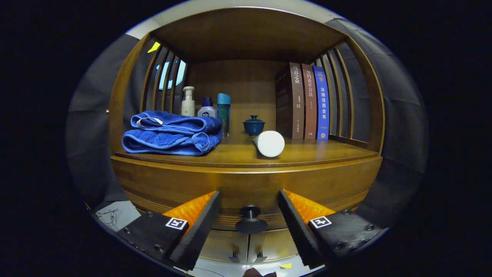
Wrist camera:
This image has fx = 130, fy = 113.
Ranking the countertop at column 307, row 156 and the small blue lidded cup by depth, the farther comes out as the small blue lidded cup.
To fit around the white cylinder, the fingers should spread four centimetres.
